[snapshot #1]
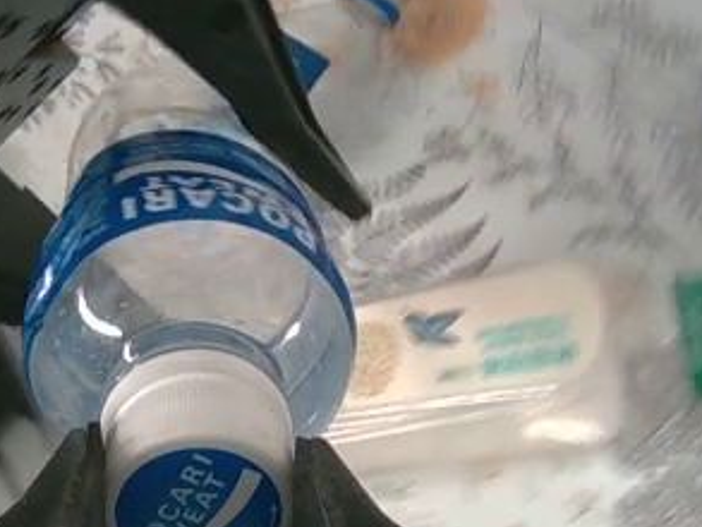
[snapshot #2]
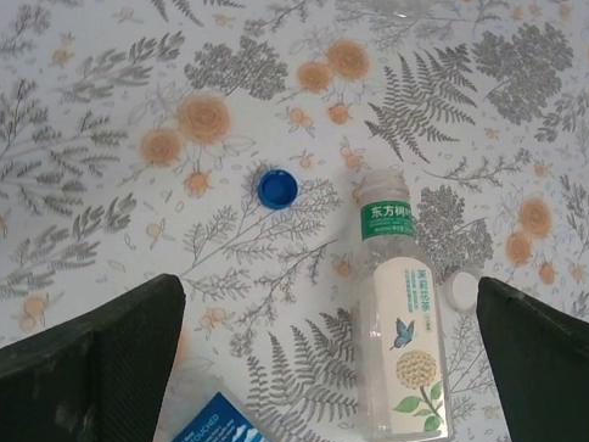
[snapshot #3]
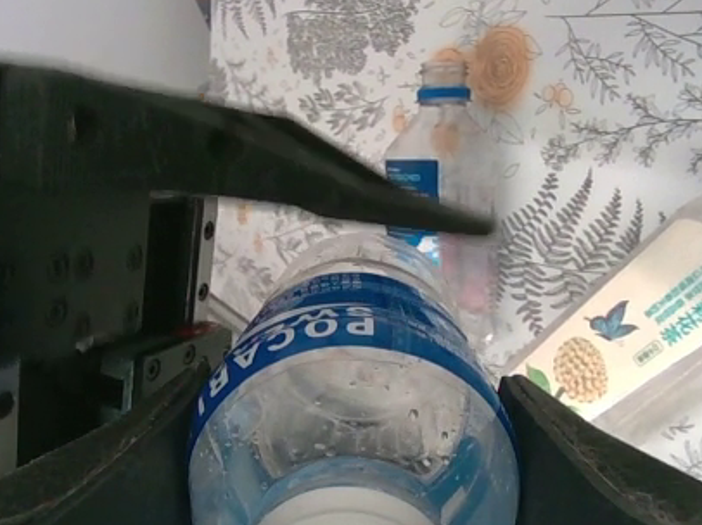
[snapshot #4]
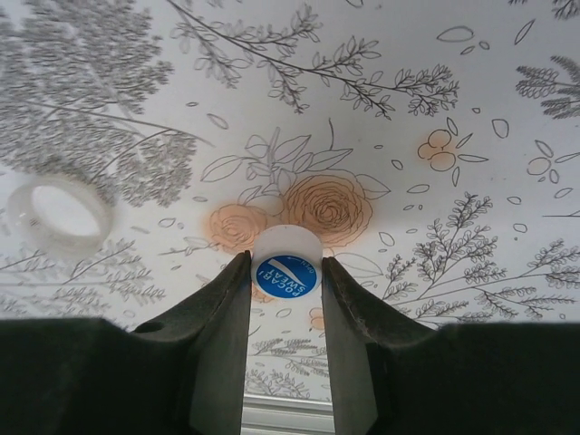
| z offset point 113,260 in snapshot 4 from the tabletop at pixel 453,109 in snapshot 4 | 2.1 inches |
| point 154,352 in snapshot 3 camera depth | 7.4 inches |
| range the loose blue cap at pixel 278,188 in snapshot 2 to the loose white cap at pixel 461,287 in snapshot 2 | 7.1 inches |
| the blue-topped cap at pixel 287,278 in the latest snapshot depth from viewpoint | 5.5 inches |
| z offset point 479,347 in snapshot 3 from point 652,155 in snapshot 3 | 3.9 inches |
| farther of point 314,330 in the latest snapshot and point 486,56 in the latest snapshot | Point 314,330 in the latest snapshot |
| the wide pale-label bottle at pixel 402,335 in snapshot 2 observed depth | 12.7 inches |
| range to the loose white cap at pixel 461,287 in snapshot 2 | 16.0 inches |
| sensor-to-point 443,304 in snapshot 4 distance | 7.2 inches |
